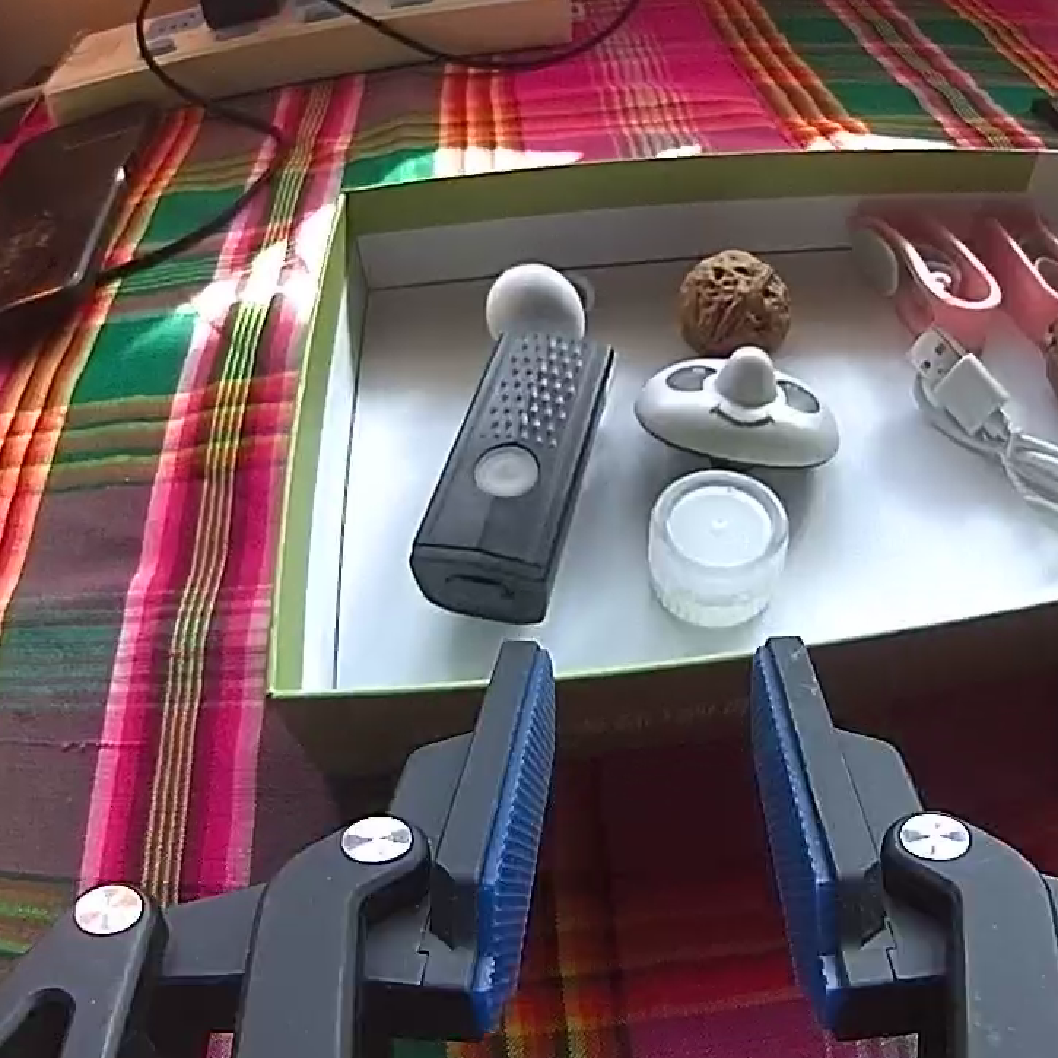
### A scan reads the image's pixels row by row starting from the bottom. Which does it reach first, the dark phone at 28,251 or the power strip?
The dark phone.

### If the robot turns its camera a little to the left, does the dark phone move toward the middle of the view?
Yes.

### Suppose the power strip leans over sideways onto the dark phone. Which side of the power strip should be propped, left or right, camera's view?
Left.

### If a level laser beam moves downward across the image from its top, which of the dark phone or the power strip does it cross first?
The power strip.

### Of the left or right border of the picture, which does the white round container at 717,529 sit away from?
Left.

